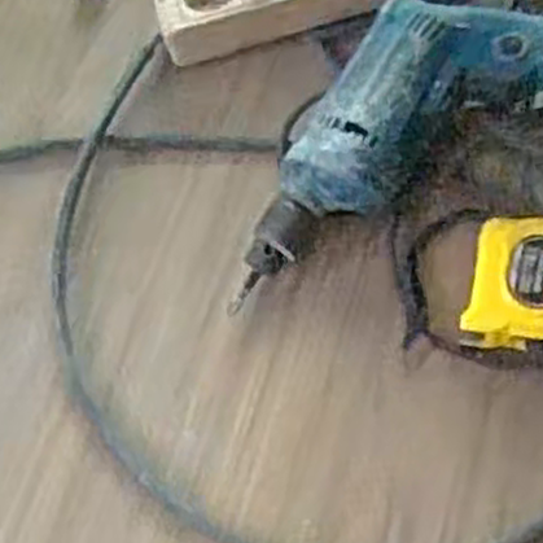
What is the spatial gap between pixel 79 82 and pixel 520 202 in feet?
1.16

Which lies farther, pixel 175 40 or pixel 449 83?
pixel 175 40

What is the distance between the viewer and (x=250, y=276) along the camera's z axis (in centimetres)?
65.2

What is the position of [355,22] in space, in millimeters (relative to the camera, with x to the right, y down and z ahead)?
(60, -176, 717)

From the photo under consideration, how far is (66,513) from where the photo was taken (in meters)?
0.65

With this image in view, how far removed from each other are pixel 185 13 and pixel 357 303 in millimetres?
230

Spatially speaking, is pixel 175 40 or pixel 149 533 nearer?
pixel 149 533

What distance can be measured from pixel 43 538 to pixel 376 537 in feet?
0.66

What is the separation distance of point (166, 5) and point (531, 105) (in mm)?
261

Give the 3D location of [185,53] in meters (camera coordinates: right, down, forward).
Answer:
(-0.060, -0.153, 0.715)

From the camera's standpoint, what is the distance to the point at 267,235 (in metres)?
0.65

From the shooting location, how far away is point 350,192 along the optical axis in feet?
2.11

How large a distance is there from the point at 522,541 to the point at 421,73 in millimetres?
285

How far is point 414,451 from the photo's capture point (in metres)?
0.64

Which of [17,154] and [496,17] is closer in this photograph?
[496,17]

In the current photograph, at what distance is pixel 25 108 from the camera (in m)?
0.79

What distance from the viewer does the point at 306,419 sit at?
65.5 centimetres

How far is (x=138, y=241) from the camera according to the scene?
696mm

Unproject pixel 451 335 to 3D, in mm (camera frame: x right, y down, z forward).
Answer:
(115, 40, 658)

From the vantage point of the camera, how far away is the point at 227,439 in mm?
656

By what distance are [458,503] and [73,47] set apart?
447 mm
